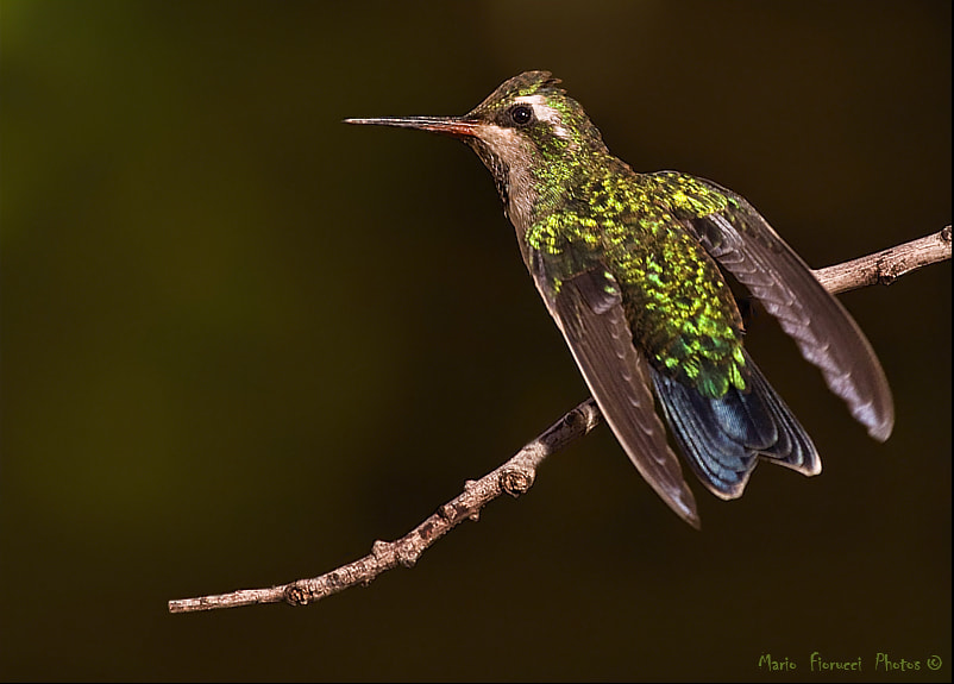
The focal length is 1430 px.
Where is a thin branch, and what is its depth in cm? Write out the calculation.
Position in the image: (532, 458)
Opposite edges: (169, 607), (948, 232)
Apparent span = sqrt((948 - 169)**2 + (607 - 232)**2) = 865 px
Real span ~ 10.4 cm
Depth = focal length * real span / apparent span = 1430 * 10.4 / 865 = 17.2 cm
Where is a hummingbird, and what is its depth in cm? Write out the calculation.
Position in the image: (664, 295)
Opposite edges: (483, 105), (821, 466)
Apparent span = sqrt((821 - 483)**2 + (466 - 105)**2) = 495 px
Real span ~ 6.9 cm
Depth = focal length * real span / apparent span = 1430 * 6.9 / 495 = 19.9 cm
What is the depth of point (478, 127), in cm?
20.0
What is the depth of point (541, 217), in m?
0.204
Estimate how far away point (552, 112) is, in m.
0.204
